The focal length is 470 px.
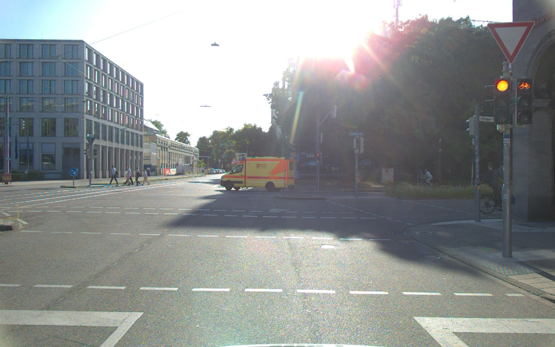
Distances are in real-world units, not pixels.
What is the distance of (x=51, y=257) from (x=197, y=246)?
9.00 feet

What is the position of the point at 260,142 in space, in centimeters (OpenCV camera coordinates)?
(-351, -440, 7529)

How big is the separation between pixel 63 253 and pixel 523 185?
1261cm

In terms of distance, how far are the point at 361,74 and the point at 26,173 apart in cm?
5583

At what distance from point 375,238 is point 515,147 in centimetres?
625

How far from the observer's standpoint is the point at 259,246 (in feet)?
32.2

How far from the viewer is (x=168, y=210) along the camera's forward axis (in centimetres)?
1781

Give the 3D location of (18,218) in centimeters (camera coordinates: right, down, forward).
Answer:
(-798, 137, 1411)

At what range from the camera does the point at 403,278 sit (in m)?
7.18

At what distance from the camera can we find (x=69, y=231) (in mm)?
11412

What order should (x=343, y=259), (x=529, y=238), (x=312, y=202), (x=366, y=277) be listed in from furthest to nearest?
(x=312, y=202) → (x=529, y=238) → (x=343, y=259) → (x=366, y=277)

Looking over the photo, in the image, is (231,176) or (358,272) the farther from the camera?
(231,176)

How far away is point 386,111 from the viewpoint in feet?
136

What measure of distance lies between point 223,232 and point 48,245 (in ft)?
13.3

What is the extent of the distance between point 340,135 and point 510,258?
35576 millimetres

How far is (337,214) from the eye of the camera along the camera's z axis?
17.3 metres

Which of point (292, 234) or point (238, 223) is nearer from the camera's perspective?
point (292, 234)

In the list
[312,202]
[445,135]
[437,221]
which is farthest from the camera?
[445,135]

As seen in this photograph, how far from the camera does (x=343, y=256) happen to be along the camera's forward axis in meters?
8.96

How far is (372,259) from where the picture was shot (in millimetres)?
8714

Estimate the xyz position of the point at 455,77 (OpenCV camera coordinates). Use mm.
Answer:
(16555, -8509, 44629)

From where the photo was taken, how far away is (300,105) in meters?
49.1

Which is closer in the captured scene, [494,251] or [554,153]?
[494,251]
